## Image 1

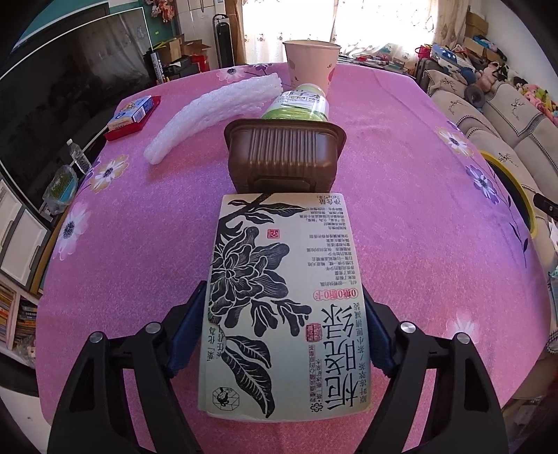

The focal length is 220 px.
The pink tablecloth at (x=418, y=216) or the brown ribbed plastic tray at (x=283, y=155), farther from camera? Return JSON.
{"value": "pink tablecloth"}
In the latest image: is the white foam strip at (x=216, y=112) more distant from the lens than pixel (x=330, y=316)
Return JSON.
{"value": true}
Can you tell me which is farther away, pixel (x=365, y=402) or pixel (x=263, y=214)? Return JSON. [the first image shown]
{"value": "pixel (x=263, y=214)"}
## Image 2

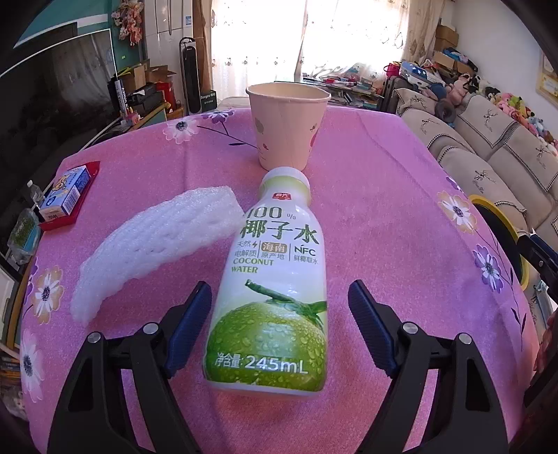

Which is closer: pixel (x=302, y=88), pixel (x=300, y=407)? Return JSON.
{"value": "pixel (x=300, y=407)"}
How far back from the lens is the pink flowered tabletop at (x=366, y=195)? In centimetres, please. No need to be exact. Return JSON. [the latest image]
{"value_cm": 20}
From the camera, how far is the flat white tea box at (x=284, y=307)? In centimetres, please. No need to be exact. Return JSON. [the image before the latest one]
{"value_cm": 9}
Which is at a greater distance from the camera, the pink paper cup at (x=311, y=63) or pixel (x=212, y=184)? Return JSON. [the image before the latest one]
{"value": "pink paper cup at (x=311, y=63)"}
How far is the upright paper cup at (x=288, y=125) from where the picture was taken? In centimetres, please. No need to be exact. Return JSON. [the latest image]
{"value_cm": 17}
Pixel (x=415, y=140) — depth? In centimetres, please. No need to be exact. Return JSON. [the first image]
{"value_cm": 21}
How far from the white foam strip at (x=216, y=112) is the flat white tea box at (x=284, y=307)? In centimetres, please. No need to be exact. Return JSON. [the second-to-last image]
{"value_cm": 16}
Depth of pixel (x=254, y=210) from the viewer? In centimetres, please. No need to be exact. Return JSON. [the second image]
{"value_cm": 12}
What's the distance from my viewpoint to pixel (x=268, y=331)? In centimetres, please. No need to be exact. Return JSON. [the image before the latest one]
{"value_cm": 8}
